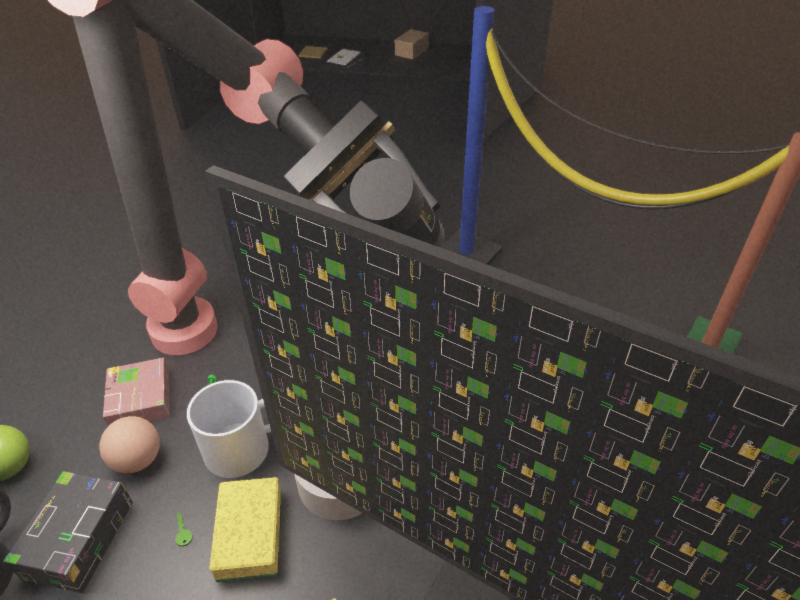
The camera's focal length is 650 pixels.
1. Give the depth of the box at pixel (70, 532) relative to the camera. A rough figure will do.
About 69 centimetres.
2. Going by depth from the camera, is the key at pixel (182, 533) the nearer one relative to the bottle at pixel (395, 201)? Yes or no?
No.
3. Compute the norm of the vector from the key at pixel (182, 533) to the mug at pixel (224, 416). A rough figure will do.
About 15 centimetres.
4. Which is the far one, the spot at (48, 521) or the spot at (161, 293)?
The spot at (161, 293).
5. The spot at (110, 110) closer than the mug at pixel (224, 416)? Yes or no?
Yes.
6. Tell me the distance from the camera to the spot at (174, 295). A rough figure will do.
About 86 centimetres.
